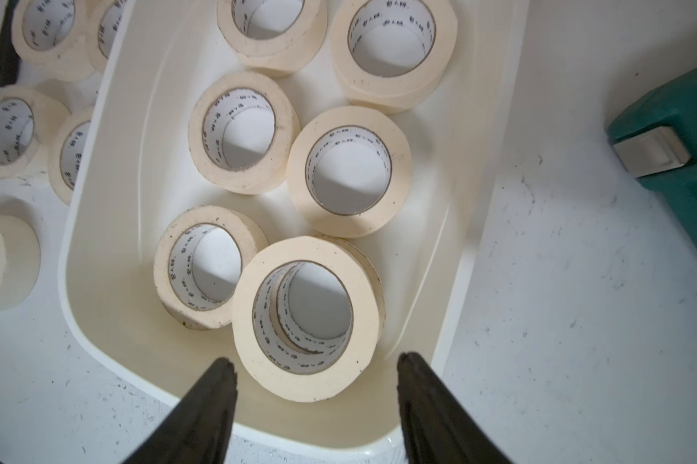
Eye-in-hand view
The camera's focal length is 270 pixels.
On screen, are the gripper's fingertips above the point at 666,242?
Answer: no
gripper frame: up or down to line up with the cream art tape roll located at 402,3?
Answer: up
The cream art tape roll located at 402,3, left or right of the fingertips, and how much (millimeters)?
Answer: right by 89
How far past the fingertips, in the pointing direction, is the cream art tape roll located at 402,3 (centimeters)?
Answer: 27.0
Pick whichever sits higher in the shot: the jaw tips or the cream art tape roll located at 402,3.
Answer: the cream art tape roll located at 402,3
